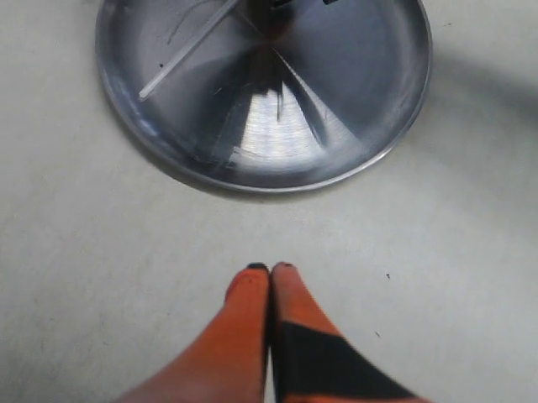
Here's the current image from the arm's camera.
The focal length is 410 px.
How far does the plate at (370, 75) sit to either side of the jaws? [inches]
Around 3.2 inches to the right.
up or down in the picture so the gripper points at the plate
Nudge it up.
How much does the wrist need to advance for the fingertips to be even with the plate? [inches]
9.4 inches.
